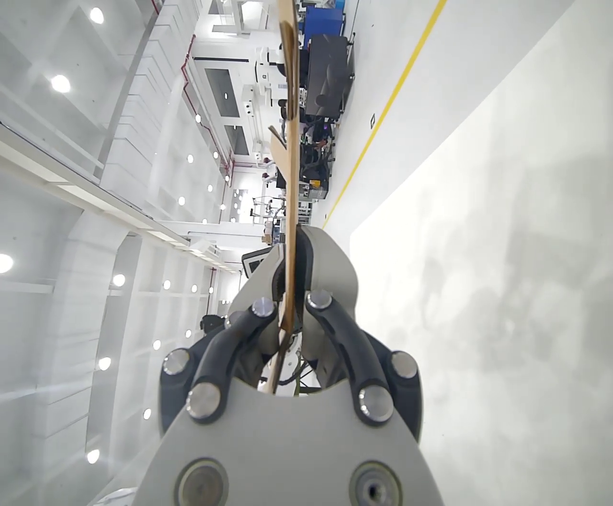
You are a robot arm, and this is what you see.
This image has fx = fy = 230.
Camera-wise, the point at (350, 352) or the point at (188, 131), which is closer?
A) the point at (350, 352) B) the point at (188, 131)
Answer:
A
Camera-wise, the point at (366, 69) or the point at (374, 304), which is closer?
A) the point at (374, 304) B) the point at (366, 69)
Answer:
A
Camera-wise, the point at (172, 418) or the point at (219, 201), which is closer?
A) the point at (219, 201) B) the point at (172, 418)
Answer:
B
